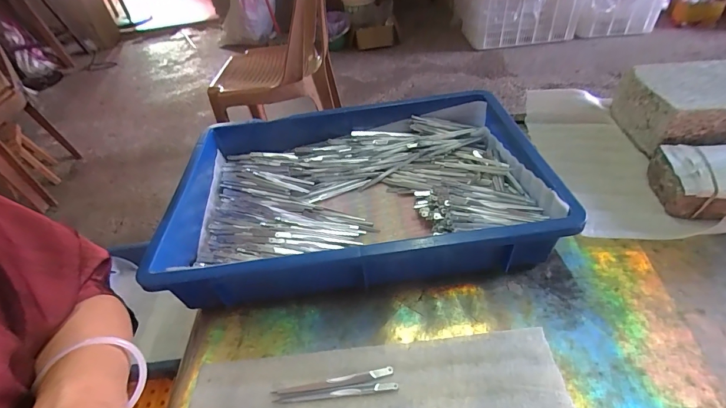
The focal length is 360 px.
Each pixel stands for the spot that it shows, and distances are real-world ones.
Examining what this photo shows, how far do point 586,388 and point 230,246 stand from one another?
1.241ft

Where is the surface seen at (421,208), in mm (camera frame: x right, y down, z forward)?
(70, 5, 436)

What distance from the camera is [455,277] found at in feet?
1.261

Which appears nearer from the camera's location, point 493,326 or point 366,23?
point 493,326

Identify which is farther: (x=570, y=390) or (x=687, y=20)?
(x=687, y=20)

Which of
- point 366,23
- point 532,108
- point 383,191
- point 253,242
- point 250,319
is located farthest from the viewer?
point 366,23

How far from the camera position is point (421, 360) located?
326 millimetres

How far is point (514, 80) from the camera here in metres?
1.792

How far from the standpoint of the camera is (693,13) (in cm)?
203.3

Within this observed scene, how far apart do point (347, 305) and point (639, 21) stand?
259.4 cm

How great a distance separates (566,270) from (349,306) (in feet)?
0.761

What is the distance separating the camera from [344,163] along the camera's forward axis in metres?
0.521

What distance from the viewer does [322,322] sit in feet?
1.198

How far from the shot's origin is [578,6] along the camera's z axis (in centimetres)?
192.9

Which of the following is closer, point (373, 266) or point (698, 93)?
point (373, 266)

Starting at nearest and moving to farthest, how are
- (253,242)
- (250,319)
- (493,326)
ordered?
(493,326), (250,319), (253,242)

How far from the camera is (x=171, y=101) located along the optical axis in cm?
224.9

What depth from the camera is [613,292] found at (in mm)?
358

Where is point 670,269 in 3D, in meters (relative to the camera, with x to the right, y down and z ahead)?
(0.317, 0.067, 0.370)

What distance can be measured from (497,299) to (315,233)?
0.700ft

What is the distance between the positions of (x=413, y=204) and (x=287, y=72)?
83.0cm

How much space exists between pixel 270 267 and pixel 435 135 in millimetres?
318

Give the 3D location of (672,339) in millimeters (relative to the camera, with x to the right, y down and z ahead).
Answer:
(275, 121, 319)
